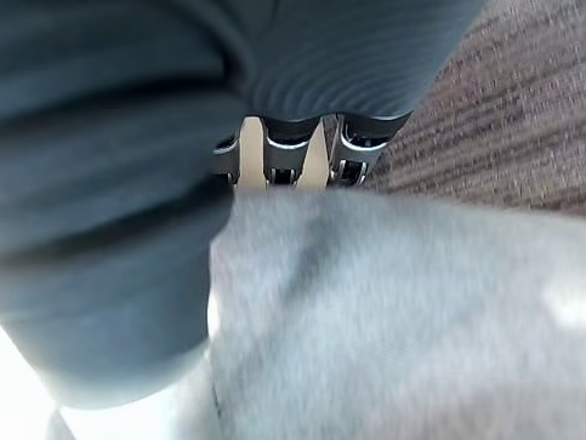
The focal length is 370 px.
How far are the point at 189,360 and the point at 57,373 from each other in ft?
0.07

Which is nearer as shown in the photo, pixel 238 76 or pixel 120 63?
pixel 120 63

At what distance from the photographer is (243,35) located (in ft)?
0.20

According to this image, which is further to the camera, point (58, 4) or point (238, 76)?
point (238, 76)

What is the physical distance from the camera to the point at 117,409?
5.6 centimetres

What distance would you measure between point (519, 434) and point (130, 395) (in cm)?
8.8

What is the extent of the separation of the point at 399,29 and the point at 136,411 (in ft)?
0.27

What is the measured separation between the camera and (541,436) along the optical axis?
87 millimetres

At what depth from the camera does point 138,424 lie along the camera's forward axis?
2.27 inches

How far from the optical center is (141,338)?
0.180 feet

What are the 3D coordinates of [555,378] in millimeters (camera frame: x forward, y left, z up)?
(95, -64, -40)

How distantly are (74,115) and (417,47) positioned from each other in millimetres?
64

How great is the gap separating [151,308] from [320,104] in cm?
5.9

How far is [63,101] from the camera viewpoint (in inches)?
1.66

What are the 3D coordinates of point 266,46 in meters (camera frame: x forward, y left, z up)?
(0.066, 0.005, 0.029)

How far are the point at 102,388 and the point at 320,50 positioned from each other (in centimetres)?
7.1

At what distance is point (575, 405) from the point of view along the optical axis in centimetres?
9.1

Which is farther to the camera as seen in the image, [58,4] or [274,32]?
[274,32]

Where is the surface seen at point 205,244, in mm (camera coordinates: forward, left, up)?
(59, 14, -4)

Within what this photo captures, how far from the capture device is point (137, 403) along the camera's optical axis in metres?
0.06

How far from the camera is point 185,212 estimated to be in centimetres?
5.5
